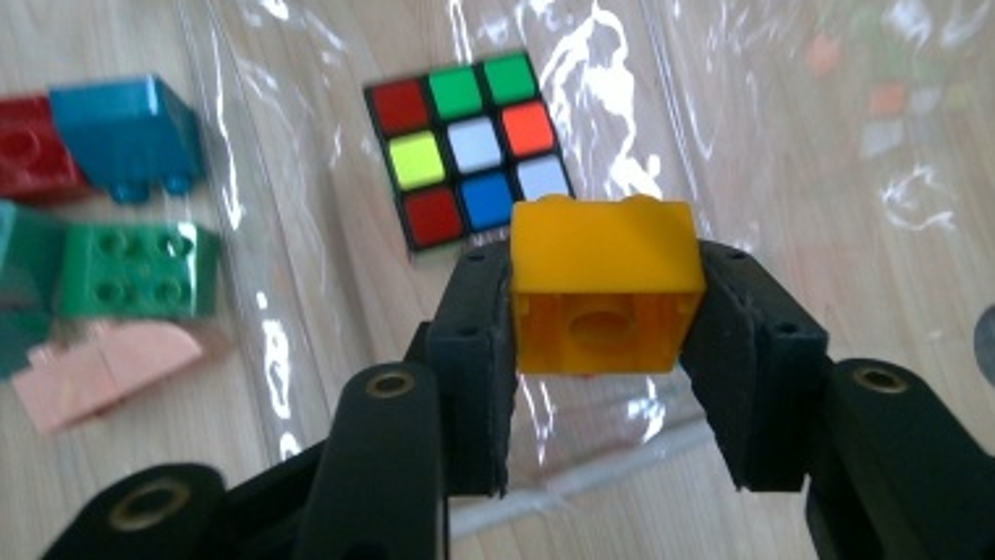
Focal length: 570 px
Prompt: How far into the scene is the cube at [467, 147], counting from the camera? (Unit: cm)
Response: 18.0 cm

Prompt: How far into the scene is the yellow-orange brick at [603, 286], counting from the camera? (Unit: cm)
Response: 9.1 cm

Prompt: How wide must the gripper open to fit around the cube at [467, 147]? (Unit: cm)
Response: 5.4 cm

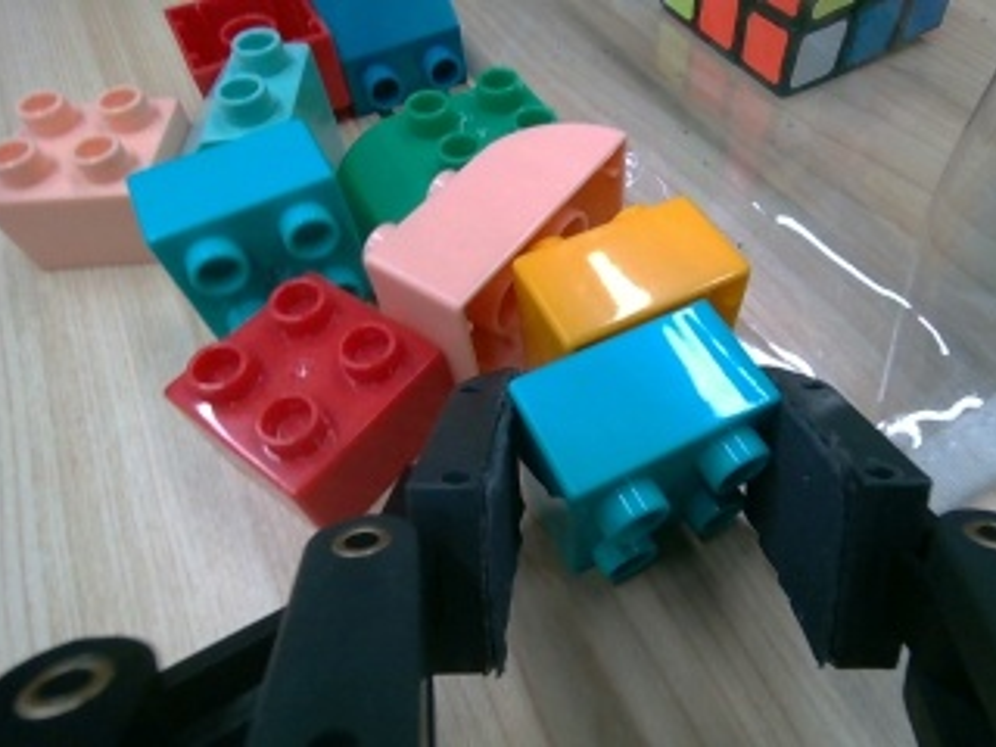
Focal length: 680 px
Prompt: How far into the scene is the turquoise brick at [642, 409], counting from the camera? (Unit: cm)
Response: 7.8 cm

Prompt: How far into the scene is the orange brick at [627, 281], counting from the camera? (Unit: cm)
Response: 10.0 cm

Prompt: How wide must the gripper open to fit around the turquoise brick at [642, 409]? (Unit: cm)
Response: 2.8 cm

